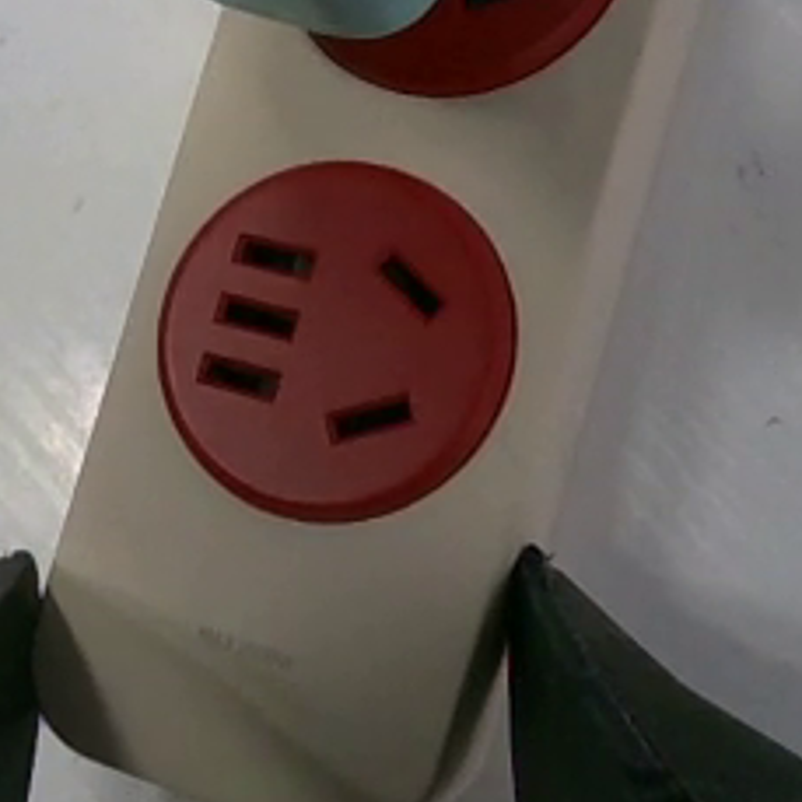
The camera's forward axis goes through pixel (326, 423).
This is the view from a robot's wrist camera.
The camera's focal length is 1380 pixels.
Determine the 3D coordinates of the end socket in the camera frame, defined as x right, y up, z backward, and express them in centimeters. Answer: [0.2, 0.8, -13.3]
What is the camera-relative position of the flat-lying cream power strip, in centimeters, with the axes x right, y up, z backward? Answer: [-0.9, -2.4, -13.6]
